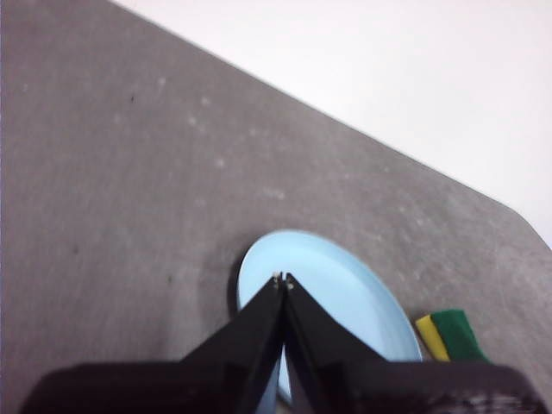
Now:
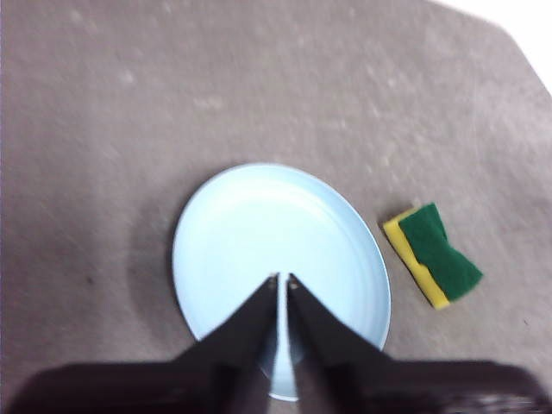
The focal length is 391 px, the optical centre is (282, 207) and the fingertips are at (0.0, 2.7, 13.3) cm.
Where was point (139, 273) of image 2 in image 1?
[207, 288]
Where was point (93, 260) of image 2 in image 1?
[175, 266]
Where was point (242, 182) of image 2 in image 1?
[292, 243]
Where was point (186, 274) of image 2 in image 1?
[244, 299]
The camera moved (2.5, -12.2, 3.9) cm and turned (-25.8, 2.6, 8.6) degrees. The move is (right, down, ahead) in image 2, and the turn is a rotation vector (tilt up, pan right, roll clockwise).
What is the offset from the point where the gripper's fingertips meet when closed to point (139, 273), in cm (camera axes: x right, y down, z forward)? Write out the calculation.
Same point in image 1: (207, 288)
Lens distortion: small
Corrected for the turn = (207, 288) rotated by (25.8, -2.6, -8.6) degrees = (188, 121)
Shift in y = 121 - 273 = -152 px
Pixels from centre = 121 - 207 = -86 px
Depth = (focal length * move down - pixels from centre * move ahead) / shift = (391 * (-12.2) - (-86) * 3.9) / (-152) = (-4770.2 - (-335.4)) / (-152) = -4434.8 / (-152) = 29.2 cm
Right of the camera = (x - centre x) * depth / focal length = (139 - 282) * 29.2 / 391 = -10.7 cm
Down from the camera = (y - centre y) * depth / focal length = (273 - 207) * 29.2 / 391 = 4.9 cm
Offset = (right, down, depth) - fingertips = (-10.7, 4.9, 29.2) - (0.0, 2.7, 13.3) = (-10.7, 2.2, 15.9) cm
Is that point where the fingertips would close? no
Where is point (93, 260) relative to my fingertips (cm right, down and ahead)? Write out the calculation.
Same point in image 1: (175, 266)
Lens distortion: small
Corrected for the turn = (175, 266) rotated by (25.8, -2.6, -8.6) degrees = (149, 104)
Shift in y = 104 - 260 = -156 px
Pixels from centre = 104 - 207 = -103 px
Depth = (focal length * move down - pixels from centre * move ahead) / shift = (391 * (-12.2) - (-103) * 3.9) / (-156) = (-4770.2 - (-401.7)) / (-156) = -4368.5 / (-156) = 28.0 cm
Right of the camera ~ -13.4 cm
Down from the camera ~ 3.7 cm
Offset = (right, down, depth) - fingertips = (-13.4, 3.7, 28.0) - (0.0, 2.7, 13.3) = (-13.4, 1.0, 14.7) cm
Is that point where the fingertips would close? no
